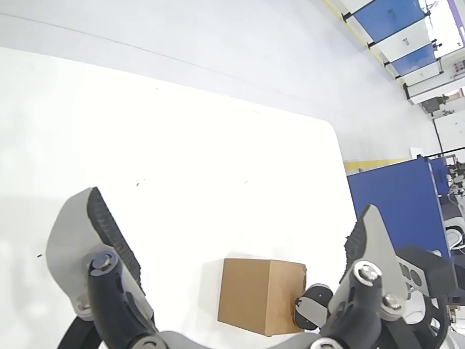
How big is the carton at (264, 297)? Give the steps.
True size: about 9.4 cm
Endpoints: (220, 293), (295, 300)
Size in the image = sqrt((295 - 220)^2 + (300 - 293)^2) = 75 px
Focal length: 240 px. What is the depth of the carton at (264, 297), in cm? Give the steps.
Depth = focal length * true size / size in the image = 240 * 9.4 / 75 = 30.1 cm
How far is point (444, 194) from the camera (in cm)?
236.9
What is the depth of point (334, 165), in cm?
65.1
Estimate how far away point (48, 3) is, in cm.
81.4
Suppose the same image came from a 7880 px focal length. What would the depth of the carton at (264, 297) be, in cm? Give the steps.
Depth = focal length * true size / size in the image = 7880 * 9.4 / 75 = 987.6 cm
